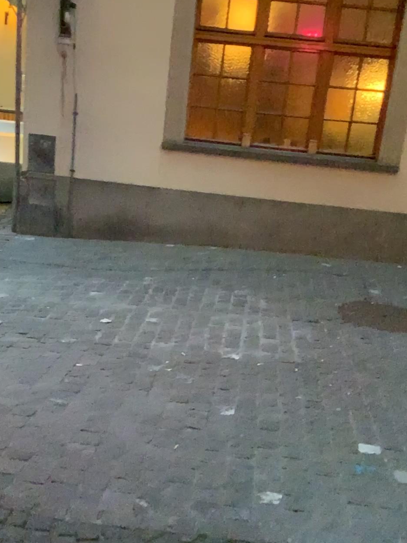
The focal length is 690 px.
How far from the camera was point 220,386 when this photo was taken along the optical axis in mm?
3668

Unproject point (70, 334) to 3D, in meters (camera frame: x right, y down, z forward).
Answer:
(-0.84, 0.40, 4.34)

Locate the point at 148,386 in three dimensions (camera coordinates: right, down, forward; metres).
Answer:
(-0.29, 0.61, 3.59)

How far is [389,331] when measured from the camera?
4.92m

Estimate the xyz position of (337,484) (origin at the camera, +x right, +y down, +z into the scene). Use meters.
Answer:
(0.52, 0.84, 2.70)

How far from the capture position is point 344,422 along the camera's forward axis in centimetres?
331

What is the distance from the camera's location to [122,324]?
183 inches

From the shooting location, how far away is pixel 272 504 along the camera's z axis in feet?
8.30

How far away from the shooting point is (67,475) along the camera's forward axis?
2608 mm

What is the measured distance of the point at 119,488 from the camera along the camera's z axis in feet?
8.40

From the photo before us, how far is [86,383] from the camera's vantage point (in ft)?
11.7

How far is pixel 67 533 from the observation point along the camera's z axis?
2234 mm
